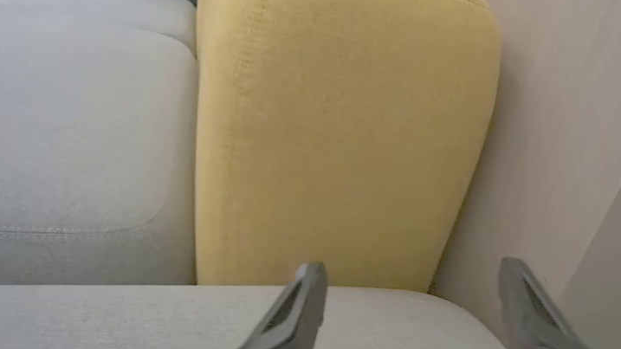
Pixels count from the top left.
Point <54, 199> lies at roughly 51.3 cm from the camera.
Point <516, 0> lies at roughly 46.4 cm from the camera.
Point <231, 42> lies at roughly 43.3 cm from the camera.
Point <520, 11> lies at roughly 45.4 cm from the camera.
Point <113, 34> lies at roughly 120.7 cm from the camera.
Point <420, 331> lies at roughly 37.6 cm from the camera.
